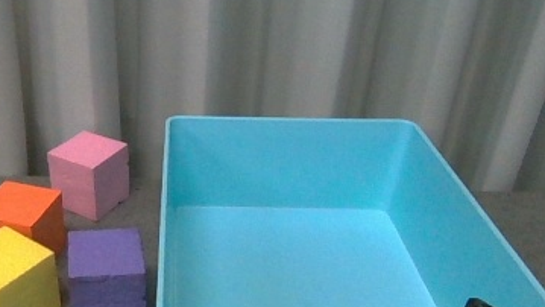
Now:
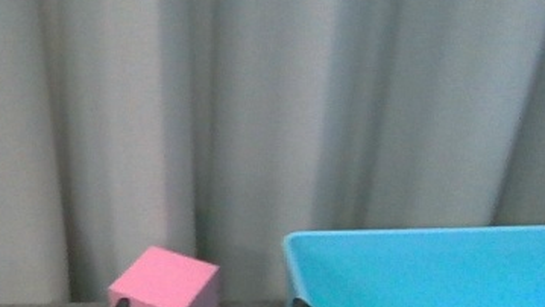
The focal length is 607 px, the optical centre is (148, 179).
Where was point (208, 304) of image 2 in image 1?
[120, 171]
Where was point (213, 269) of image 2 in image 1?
[123, 145]
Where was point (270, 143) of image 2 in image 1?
[175, 61]
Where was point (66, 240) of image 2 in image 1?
[25, 130]
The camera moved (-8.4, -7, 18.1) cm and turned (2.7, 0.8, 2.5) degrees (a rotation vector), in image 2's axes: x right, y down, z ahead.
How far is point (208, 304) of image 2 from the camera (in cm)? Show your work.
Same point in image 1: (120, 171)
Lens distortion: small
Without the rotation = (120, 171) rotated by (-2.7, -0.8, -2.5) degrees = (112, 201)
Shift in y = 201 − 304 = -103 px
Pixels from centre = 201 − 179 = 22 px
Depth = (focal length × move down − pixels from centre × move ahead) ÷ shift = (607 × (-7) − 22 × 18.1) ÷ (-103) = (-4249 − 398.2) ÷ (-103) = -4647.2 ÷ (-103) = 45.1 cm
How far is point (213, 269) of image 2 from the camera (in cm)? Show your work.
Same point in image 1: (123, 145)
Lens distortion: small
Without the rotation = (123, 145) rotated by (-2.7, -0.8, -2.5) degrees = (114, 175)
Shift in x = 114 − 213 = -99 px
Pixels from centre = 114 − 148 = -34 px
Depth = (focal length × move right − pixels from centre × move ahead) ÷ shift = (607 × (-8.4) − (-34) × 18.1) ÷ (-99) = (-5098.8 − (-615.4)) ÷ (-99) = -4483.4 ÷ (-99) = 45.3 cm
